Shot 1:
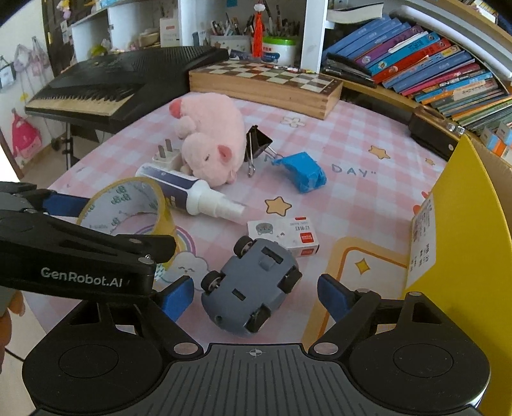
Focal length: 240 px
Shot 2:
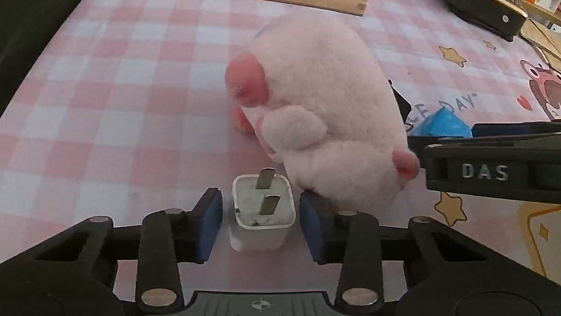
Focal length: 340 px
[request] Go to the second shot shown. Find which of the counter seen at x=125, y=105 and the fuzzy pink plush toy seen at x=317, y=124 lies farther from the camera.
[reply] counter
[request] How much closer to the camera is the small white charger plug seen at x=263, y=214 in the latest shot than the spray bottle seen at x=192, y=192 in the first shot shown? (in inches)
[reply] 2
